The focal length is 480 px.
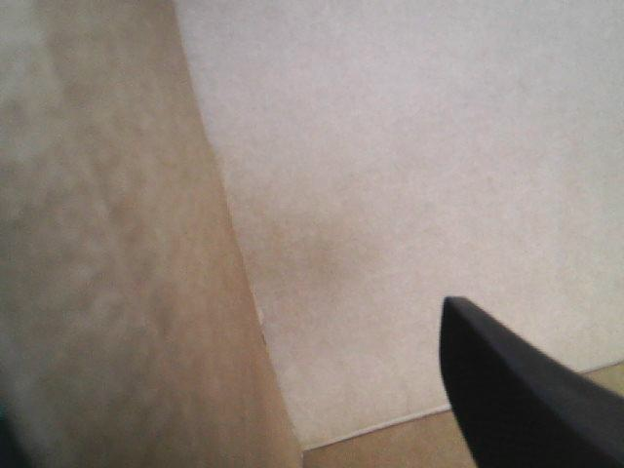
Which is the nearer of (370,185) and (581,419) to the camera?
(581,419)

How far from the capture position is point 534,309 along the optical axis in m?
0.176

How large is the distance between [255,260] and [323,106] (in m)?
0.052

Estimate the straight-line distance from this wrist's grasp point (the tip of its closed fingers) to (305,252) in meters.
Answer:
0.038

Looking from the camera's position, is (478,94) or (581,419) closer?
(581,419)

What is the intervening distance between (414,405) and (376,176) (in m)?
0.093

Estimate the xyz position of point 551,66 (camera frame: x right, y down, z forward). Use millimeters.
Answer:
(73, -43, 146)

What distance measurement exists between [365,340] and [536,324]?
0.212 feet

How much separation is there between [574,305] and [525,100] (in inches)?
3.19

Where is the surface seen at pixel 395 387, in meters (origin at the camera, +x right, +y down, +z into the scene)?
(0.032, 0.066, 0.179)

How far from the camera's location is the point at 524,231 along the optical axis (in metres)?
0.164

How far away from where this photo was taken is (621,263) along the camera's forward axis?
17.5cm

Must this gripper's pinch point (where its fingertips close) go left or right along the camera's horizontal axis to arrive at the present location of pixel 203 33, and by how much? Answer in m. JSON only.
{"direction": "left", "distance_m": 0.029}

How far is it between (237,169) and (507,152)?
85 mm

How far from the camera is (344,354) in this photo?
0.558 feet

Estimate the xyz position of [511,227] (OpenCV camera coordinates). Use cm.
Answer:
(6.8, 0.6, 16.3)

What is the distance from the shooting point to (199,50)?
0.423 feet

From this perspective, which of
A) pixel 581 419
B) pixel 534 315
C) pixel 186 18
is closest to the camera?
pixel 581 419

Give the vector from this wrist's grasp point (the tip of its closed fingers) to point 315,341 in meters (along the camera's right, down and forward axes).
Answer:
(0.001, 0.014, 0.046)

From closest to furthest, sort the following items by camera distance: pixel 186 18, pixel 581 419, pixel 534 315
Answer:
pixel 581 419, pixel 186 18, pixel 534 315

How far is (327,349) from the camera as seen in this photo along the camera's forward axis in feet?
0.552

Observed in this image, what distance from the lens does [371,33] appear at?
13.4cm

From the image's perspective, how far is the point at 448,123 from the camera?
0.147 m

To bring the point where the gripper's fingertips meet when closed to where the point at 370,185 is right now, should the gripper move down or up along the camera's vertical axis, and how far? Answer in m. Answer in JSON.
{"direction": "up", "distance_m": 0.039}

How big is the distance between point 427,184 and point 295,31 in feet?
0.202

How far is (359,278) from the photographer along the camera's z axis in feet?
0.526
